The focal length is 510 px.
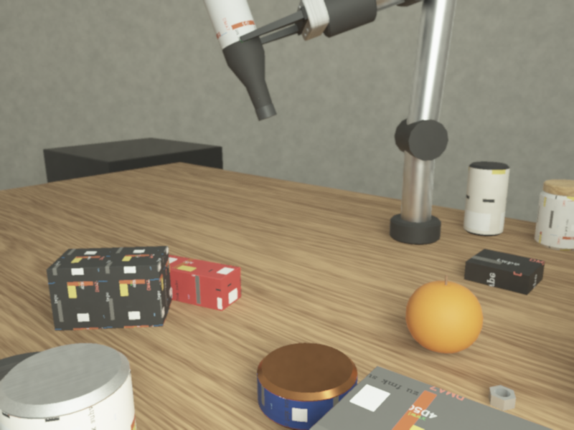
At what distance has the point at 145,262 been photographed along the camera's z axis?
563mm

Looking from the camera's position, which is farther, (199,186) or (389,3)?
(199,186)

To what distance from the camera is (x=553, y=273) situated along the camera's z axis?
717 mm

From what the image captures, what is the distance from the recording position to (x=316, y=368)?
426 mm

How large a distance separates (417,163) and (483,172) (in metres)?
0.125

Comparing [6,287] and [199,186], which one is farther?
[199,186]

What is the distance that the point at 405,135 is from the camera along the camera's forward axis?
815 mm

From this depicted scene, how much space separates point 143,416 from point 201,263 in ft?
0.826

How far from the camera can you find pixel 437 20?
76.5cm

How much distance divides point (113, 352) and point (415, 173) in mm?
638

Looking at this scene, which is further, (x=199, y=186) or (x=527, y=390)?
(x=199, y=186)

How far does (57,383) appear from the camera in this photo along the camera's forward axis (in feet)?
0.848

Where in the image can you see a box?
[110, 288]

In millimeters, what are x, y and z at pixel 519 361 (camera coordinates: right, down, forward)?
(227, 144, 498)

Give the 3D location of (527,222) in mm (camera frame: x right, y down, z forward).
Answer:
(454, 14, 963)

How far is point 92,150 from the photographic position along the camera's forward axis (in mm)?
2315

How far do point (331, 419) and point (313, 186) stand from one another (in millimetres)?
1011

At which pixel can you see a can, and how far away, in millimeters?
[486,198], 863 millimeters

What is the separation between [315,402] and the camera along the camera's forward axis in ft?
1.283

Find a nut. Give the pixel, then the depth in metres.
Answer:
(501, 398), 0.425 metres
